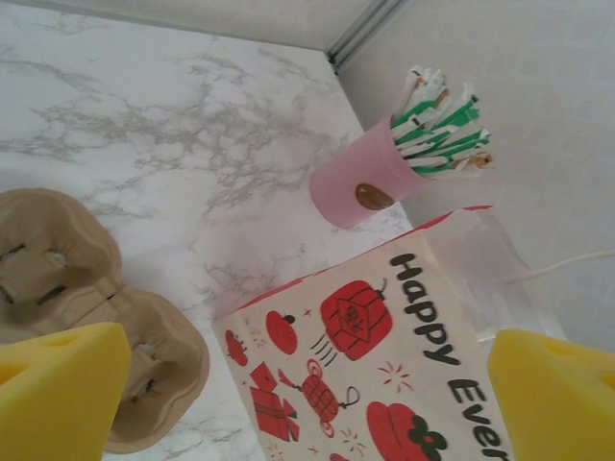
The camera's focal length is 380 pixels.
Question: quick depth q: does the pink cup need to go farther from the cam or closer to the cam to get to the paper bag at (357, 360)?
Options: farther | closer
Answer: closer

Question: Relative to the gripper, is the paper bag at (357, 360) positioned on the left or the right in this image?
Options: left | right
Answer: right

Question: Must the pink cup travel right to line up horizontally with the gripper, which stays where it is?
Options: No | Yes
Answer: No

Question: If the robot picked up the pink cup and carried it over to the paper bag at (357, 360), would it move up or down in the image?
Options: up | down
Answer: down

